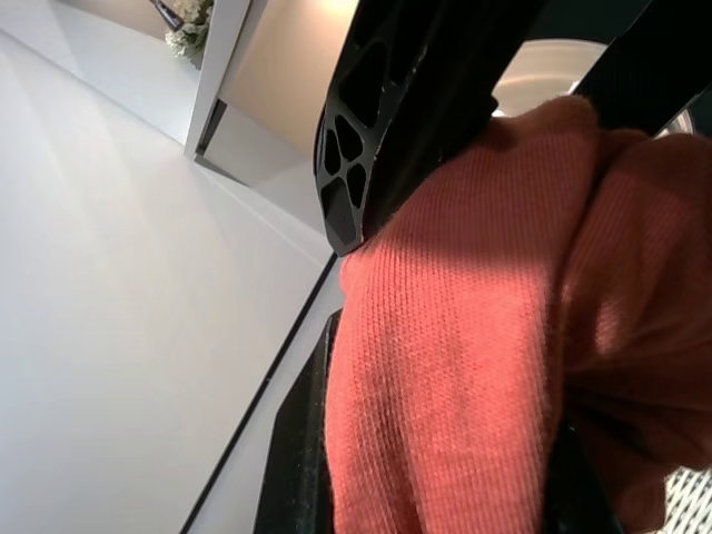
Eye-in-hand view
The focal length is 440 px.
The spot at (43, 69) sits 1.4 metres from the camera.
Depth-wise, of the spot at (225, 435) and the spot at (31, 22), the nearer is the spot at (31, 22).
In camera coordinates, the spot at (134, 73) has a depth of 1.5 metres.
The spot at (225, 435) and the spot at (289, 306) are 0.6 metres apart.
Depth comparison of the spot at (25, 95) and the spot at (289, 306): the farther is the spot at (289, 306).
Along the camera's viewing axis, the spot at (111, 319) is 1.5 metres out.
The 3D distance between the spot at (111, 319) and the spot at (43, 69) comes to 0.9 metres.
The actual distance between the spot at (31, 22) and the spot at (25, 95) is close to 0.2 metres.
